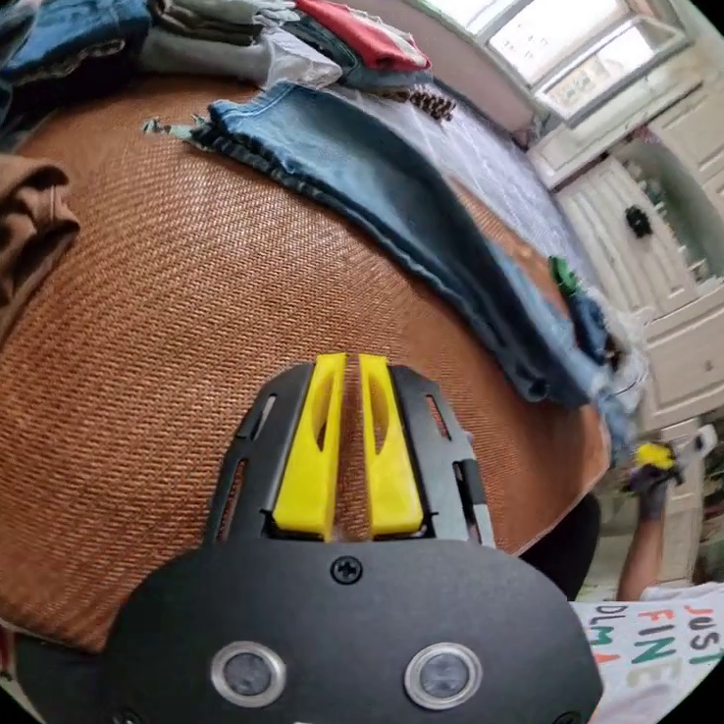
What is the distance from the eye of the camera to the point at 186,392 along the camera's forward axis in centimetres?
20.7

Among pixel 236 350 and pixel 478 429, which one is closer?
pixel 236 350

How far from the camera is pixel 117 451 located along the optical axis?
156 mm

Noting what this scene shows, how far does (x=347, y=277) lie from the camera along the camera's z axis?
35.8cm

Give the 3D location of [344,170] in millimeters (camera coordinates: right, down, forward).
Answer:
(-27, -341, 422)

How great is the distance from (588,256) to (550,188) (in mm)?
887

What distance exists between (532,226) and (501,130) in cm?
237.8

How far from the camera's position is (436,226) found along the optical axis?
477mm

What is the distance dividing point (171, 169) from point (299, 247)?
0.701ft

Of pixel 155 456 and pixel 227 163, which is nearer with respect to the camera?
pixel 155 456

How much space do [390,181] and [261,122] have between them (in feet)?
0.891

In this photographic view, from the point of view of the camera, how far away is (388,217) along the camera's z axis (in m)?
0.432

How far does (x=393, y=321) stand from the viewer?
385mm

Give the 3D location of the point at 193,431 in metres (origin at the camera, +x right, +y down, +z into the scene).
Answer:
(-0.139, 0.058, 0.199)

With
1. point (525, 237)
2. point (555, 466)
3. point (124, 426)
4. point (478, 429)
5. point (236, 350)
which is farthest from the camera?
point (525, 237)

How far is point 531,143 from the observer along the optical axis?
2.363 m

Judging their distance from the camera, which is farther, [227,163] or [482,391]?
[482,391]

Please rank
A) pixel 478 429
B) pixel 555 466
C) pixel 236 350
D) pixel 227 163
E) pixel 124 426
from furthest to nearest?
pixel 555 466 > pixel 478 429 > pixel 227 163 > pixel 236 350 > pixel 124 426

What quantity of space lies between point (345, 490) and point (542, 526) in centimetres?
56.8

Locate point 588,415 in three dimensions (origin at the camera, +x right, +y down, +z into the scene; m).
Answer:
(0.944, 0.223, 0.919)

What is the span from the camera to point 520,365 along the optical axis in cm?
52.5

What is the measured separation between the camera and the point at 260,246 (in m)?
0.301

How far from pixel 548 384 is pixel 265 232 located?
0.640 metres
